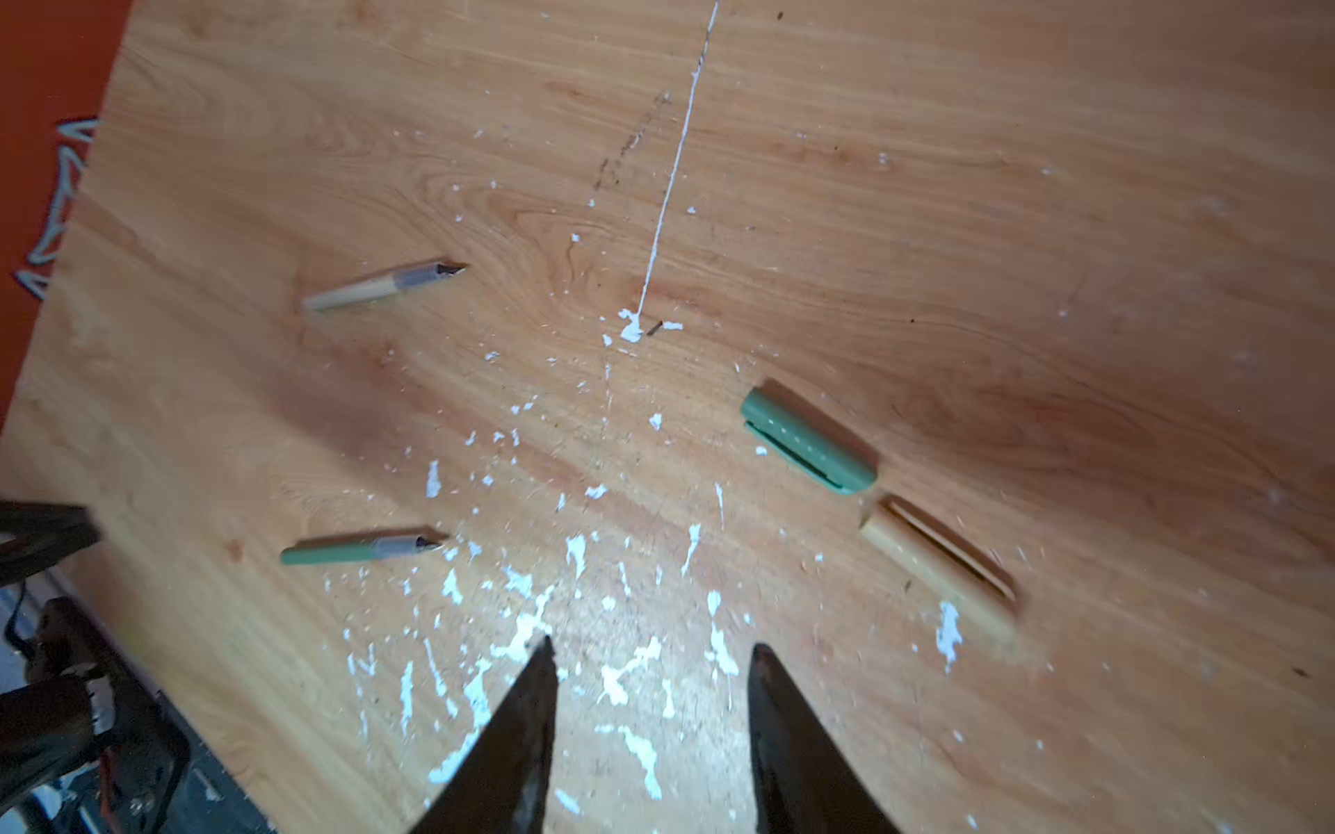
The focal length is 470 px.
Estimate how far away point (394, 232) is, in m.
0.290
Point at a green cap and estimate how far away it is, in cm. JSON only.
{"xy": [806, 440], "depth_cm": 19.0}
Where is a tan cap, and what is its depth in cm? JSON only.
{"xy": [939, 559], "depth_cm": 17.3}
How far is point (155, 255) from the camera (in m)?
0.377
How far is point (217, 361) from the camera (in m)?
0.340
